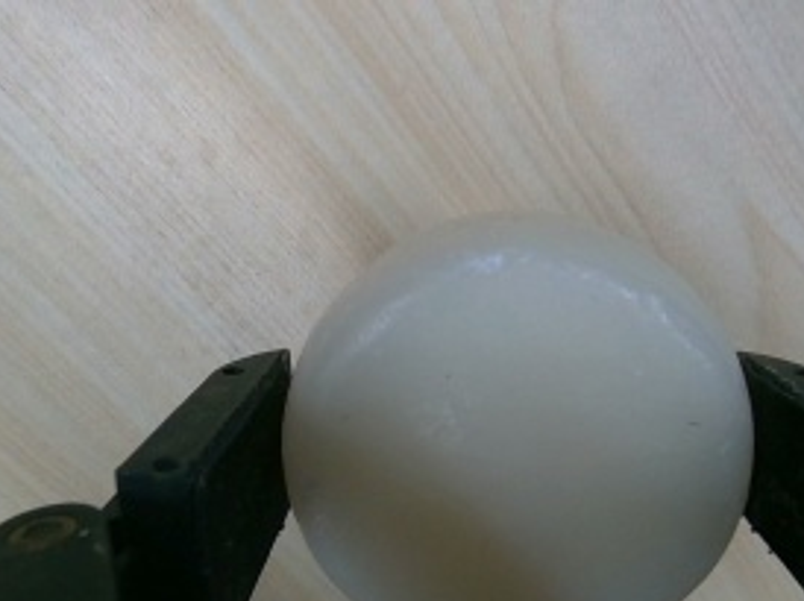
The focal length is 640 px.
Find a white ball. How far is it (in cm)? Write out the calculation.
Position in the image: (517, 444)
Endpoints: (286, 438), (749, 438)
Size in the image = 749 - 286 = 463 px
Actual size ≈ 6.0 cm
Depth = focal length * actual size / size in the image = 640 * 6.0 / 463 = 8.3 cm
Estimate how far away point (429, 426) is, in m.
0.08
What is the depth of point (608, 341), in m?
0.07
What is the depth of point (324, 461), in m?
0.08
